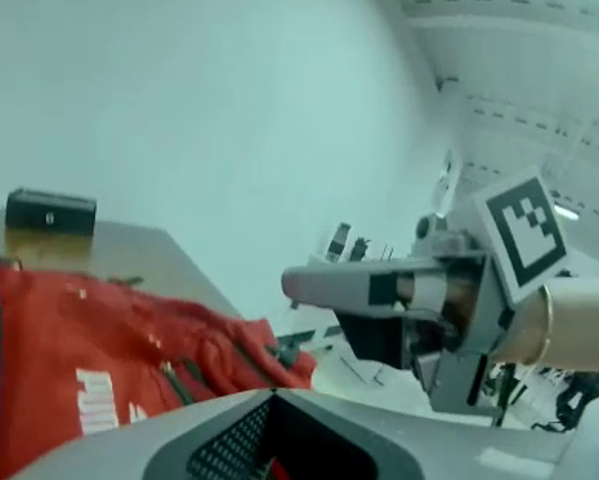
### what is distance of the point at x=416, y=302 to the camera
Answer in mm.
127mm

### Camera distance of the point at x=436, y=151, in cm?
215.7cm

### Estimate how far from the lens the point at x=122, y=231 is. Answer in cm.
60.2cm

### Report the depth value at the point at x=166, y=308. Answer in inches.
10.7in

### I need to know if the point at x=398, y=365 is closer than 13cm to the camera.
nope

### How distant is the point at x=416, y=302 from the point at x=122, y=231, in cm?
78.1cm

